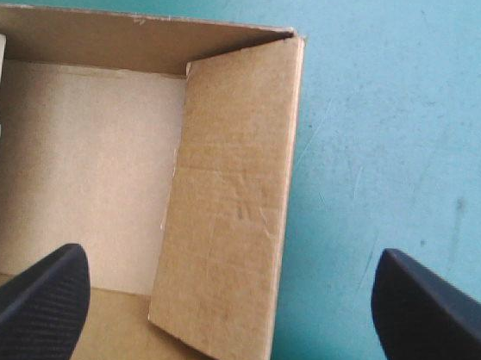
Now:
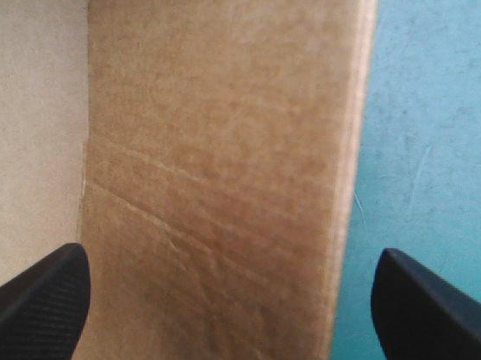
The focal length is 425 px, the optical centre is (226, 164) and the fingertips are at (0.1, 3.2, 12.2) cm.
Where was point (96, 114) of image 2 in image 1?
[186, 131]
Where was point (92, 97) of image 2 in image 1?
[185, 124]
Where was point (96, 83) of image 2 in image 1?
[188, 116]
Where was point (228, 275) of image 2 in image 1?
[248, 181]
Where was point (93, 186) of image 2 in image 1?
[180, 169]
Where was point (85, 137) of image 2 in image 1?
[178, 145]
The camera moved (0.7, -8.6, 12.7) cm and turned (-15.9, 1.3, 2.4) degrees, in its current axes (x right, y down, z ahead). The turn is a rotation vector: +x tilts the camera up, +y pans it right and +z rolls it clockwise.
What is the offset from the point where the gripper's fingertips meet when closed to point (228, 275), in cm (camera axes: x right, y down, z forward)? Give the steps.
Same point in image 1: (248, 181)
Lens distortion: small
With the camera's turn undone = (248, 181) rotated by (15.9, -1.3, -2.4) degrees = (237, 60)
Parallax in y = 60 - 275 = -215 px
Pixels from centre = 60 - 164 = -104 px
Depth = (focal length * move down - pixels from centre * move ahead) / parallax = (425 * (-8.6) - (-104) * 12.7) / (-215) = (-3655 - (-1320.8)) / (-215) = -2334.2 / (-215) = 10.9 cm
Right of the camera = (x - centre x) * depth / focal length = (228 - 226) * 10.9 / 425 = 0.1 cm
Down from the camera = (y - centre y) * depth / focal length = (275 - 164) * 10.9 / 425 = 2.8 cm
Offset = (right, down, depth) - fingertips = (0.1, 2.8, 10.9) - (0.1, 3.2, 12.2) = (0.0, -0.4, -1.3) cm
Between the fingers? yes
